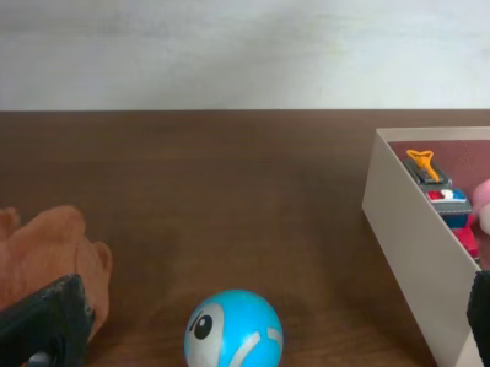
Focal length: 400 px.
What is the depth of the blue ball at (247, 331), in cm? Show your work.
Actual size ≈ 5.5 cm
Opposite edges: (186, 331), (281, 331)
Apparent size = 281 - 186 = 95 px
Distance from the camera = focal length × actual size / apparent size = 400 × 5.5 / 95 = 23.2 cm
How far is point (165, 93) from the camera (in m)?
0.59
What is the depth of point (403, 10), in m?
0.58
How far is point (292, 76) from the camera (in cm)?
60.5
